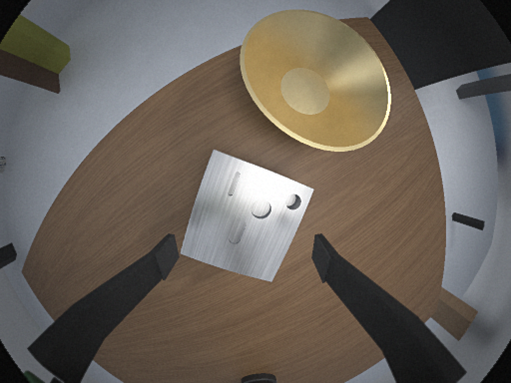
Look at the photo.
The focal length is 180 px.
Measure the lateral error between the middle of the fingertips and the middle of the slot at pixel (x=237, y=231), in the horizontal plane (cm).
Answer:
0.5
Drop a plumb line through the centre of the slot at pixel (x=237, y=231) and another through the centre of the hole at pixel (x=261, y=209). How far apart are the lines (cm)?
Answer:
3.0
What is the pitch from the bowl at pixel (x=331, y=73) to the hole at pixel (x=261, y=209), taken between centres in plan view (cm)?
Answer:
15.3
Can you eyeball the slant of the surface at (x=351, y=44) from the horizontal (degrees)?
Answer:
55
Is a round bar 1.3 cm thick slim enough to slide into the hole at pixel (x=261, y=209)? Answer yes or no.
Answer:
Yes
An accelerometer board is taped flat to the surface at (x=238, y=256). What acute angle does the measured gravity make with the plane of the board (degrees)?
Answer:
90
